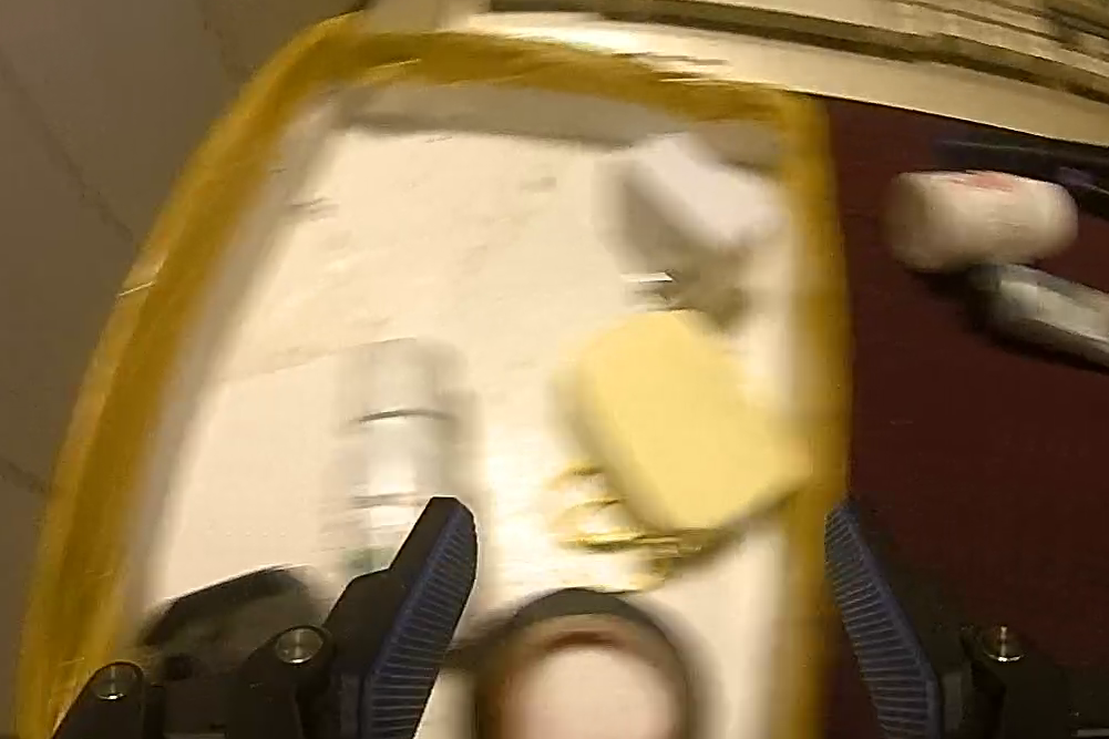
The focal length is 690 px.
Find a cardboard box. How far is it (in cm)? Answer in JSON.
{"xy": [129, 336], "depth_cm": 15.1}
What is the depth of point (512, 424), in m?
0.194
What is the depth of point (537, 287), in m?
0.216
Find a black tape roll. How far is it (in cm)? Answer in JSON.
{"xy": [585, 712], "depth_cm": 14.8}
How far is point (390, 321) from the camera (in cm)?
20.5
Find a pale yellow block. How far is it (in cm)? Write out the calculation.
Location: (683, 424)
Edge pixels: (604, 329), (747, 521)
Apparent size = sqrt((747 - 604)**2 + (521 - 329)**2) = 239 px
Physical size ~ 6.3 cm
Depth = focal length * physical size / apparent size = 690 * 6.3 / 239 = 18.2 cm
